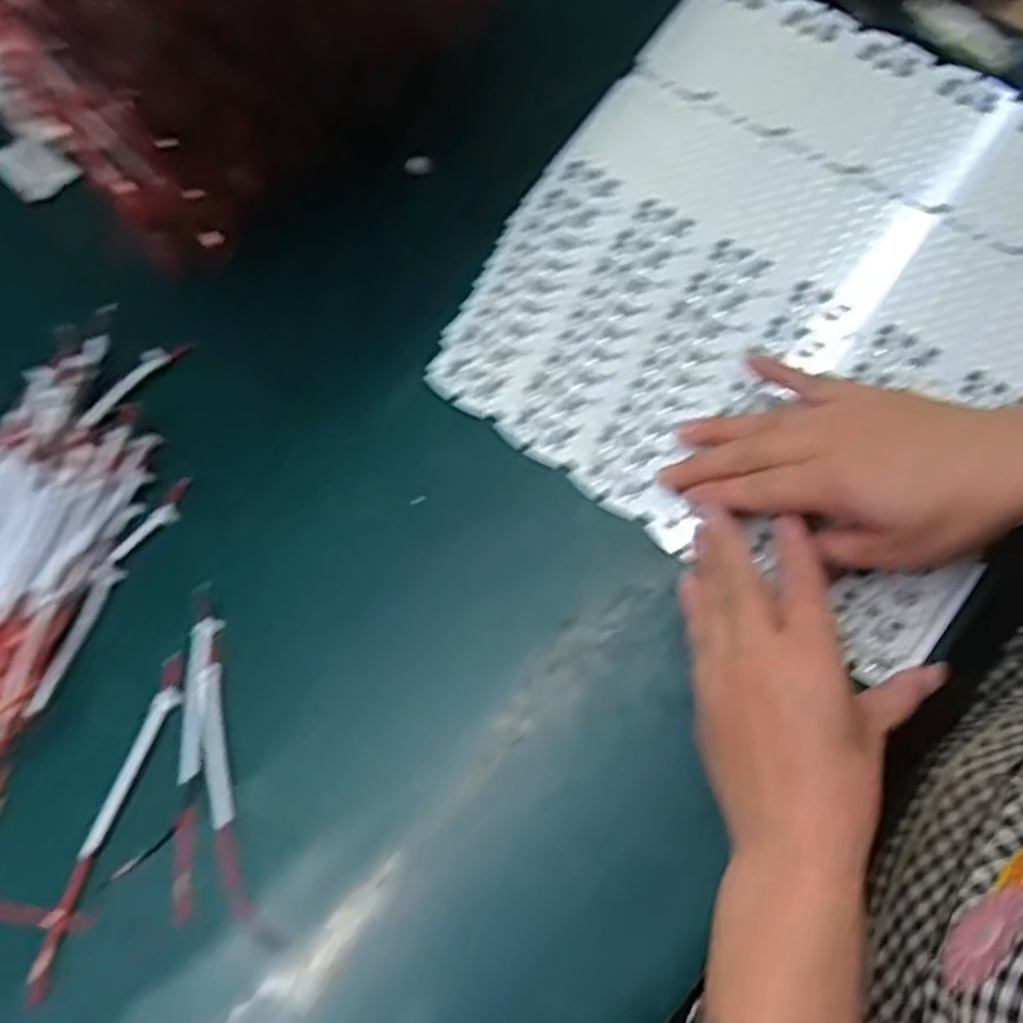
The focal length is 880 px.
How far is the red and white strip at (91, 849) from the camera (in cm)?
39.5
